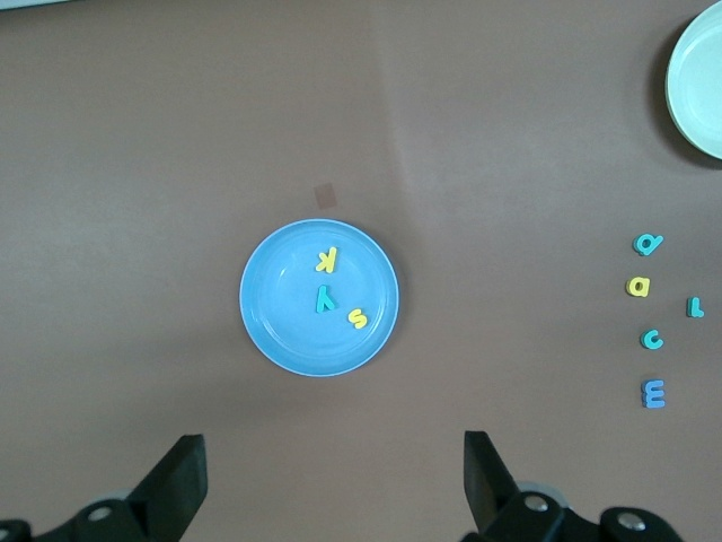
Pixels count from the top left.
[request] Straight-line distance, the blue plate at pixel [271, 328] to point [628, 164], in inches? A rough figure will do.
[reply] 20
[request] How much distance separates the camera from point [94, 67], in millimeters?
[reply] 548
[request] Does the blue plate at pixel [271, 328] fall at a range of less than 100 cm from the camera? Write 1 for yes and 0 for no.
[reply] 1
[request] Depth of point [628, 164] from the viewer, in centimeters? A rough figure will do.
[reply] 55
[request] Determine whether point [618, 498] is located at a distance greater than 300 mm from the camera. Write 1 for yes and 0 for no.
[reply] 1
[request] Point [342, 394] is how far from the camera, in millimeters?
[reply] 578
